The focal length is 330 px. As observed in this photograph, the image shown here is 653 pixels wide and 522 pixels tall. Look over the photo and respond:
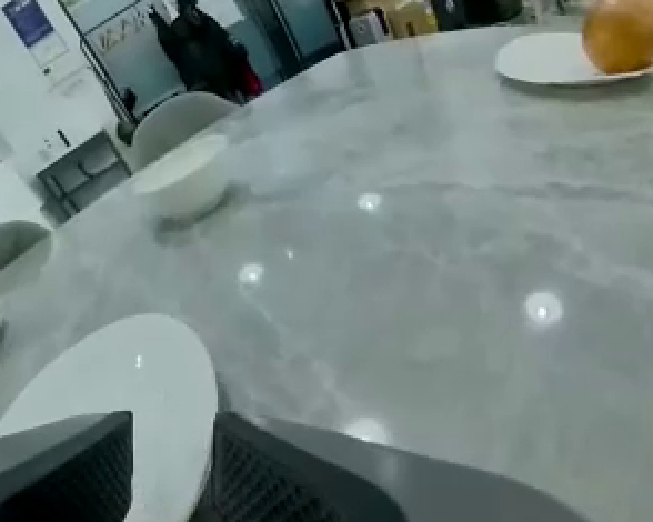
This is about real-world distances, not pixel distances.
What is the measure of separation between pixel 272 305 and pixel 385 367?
0.070 metres

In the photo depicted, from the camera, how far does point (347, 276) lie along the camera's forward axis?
0.186m

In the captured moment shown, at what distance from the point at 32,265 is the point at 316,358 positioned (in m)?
0.441

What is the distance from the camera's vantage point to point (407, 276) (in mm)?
176

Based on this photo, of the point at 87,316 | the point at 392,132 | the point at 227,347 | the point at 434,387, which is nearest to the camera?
the point at 434,387

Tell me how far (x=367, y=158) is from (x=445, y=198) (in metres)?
0.087

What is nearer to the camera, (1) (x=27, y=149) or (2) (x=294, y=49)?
(1) (x=27, y=149)

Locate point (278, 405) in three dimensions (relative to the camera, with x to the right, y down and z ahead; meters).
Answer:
(-0.017, 0.060, 0.137)

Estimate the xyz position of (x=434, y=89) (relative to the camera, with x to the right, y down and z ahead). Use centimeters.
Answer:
(11.9, -16.8, 34.4)

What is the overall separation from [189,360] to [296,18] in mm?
3961

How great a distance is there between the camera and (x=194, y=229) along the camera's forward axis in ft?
0.899

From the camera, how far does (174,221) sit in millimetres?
299

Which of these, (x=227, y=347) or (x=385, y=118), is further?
(x=385, y=118)

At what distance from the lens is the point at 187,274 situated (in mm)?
225

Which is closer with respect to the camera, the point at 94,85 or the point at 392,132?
the point at 392,132

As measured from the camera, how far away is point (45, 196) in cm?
205.2

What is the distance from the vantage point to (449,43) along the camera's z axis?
0.459 metres

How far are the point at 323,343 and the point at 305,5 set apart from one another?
4033 mm

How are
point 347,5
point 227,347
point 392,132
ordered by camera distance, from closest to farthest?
1. point 227,347
2. point 392,132
3. point 347,5

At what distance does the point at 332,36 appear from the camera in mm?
3443

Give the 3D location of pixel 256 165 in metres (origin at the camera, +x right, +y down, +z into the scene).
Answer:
(-0.068, -0.100, 0.341)

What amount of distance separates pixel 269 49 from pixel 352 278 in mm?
3714

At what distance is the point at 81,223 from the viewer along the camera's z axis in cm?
40.6
